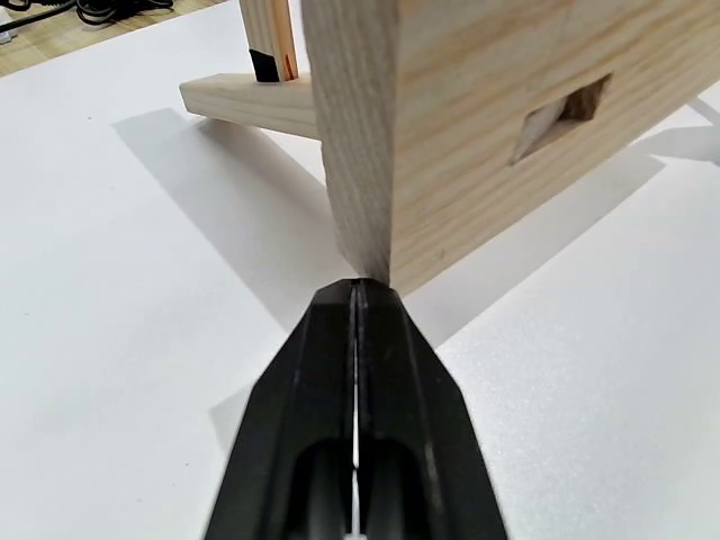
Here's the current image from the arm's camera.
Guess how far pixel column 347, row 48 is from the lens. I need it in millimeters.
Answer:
63 mm or so.
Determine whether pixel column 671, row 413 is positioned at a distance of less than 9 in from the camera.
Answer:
yes
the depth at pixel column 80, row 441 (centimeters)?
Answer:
It's 12.7 cm away.
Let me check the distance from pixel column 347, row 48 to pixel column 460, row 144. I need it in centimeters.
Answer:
Just about 3.0 cm.
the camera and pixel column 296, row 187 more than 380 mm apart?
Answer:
no
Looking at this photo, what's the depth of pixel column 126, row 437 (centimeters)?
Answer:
It's about 12.8 cm away.
